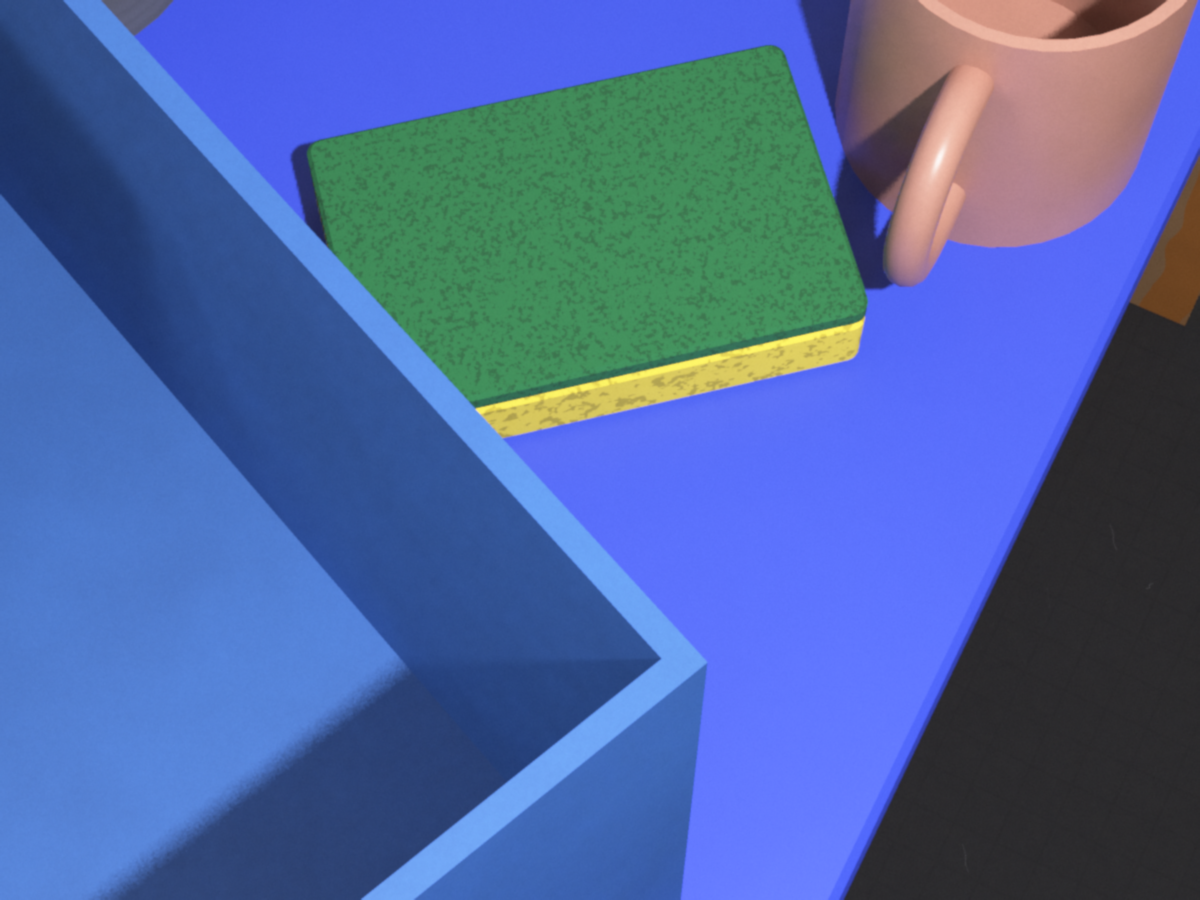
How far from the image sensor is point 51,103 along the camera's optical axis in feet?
1.561

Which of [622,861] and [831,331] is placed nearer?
[622,861]

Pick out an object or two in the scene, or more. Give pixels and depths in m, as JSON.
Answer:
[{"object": "sponge", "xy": [602, 239], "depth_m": 0.562}]

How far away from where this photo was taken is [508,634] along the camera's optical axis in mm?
439

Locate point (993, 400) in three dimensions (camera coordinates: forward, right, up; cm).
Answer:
(57.2, 9.0, 1.1)

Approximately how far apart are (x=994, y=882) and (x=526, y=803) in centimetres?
108.8

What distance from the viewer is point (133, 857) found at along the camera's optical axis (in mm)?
523

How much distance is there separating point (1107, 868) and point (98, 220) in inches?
39.92

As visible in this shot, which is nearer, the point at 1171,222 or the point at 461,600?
the point at 461,600

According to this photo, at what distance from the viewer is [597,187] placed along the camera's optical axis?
0.567 meters

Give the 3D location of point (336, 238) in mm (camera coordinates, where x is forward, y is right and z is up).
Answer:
(562, -59, 48)

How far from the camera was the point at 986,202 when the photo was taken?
0.572 metres

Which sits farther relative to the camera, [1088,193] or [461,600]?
[1088,193]

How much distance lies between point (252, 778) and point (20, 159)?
143 mm

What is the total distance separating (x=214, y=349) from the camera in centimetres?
49.6

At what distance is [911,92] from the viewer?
549mm

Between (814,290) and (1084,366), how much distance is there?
6.9cm

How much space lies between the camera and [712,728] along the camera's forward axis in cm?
53.9
